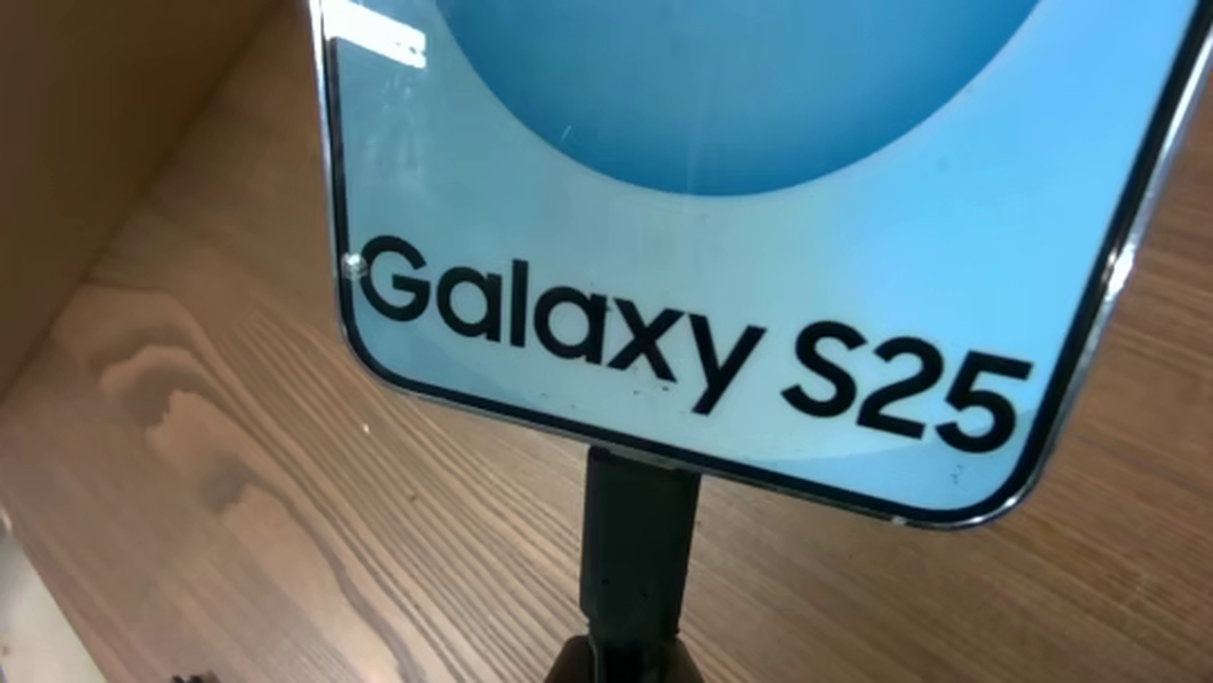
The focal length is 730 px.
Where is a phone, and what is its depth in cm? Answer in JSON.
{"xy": [735, 228], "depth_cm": 6.2}
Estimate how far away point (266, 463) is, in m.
0.53
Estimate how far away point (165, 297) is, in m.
0.63
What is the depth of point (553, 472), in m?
0.43
